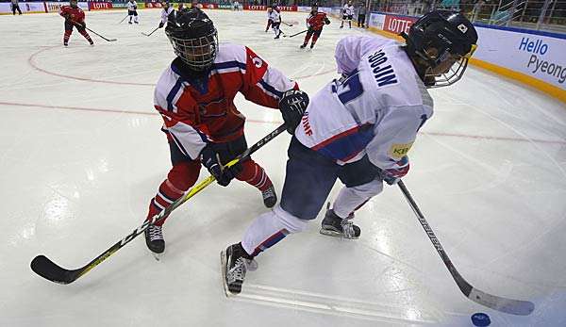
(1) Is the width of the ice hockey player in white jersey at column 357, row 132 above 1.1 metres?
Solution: nope
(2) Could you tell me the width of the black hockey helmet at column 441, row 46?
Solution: Around 0.25 metres across.
